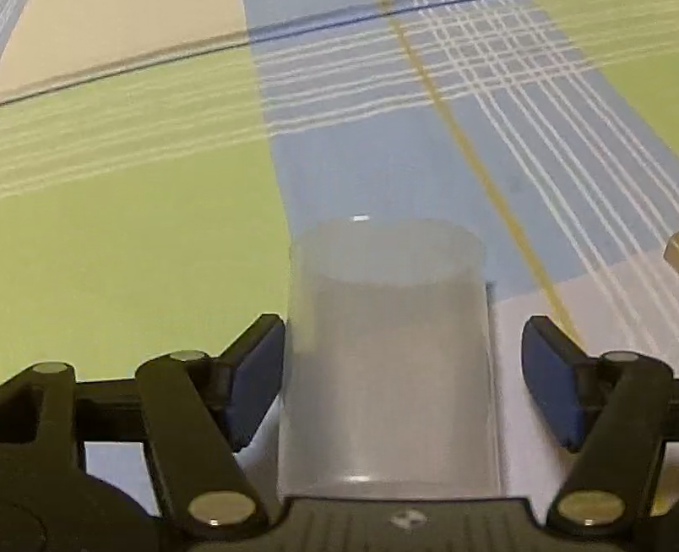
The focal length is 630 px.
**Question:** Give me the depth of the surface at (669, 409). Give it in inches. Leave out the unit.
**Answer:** 4

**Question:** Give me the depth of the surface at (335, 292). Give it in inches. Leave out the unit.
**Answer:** 6

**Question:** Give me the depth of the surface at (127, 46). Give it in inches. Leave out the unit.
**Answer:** 12

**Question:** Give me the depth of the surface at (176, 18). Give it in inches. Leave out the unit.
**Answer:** 12

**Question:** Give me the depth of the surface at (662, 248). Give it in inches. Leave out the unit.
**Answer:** 7

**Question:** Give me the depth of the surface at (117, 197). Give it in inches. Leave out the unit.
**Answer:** 9

